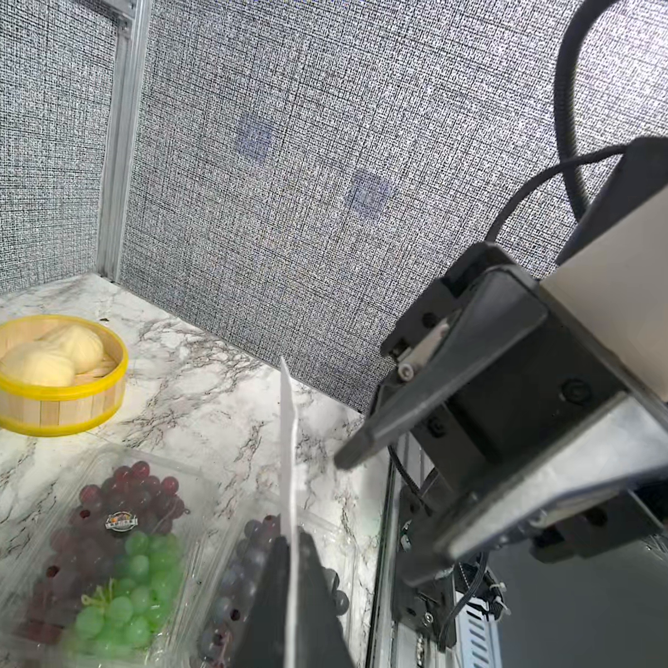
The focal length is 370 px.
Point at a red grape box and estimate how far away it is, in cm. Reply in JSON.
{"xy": [99, 592], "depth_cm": 27.0}
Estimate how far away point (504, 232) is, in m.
0.60
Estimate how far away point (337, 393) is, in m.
0.79
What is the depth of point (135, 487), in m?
0.35
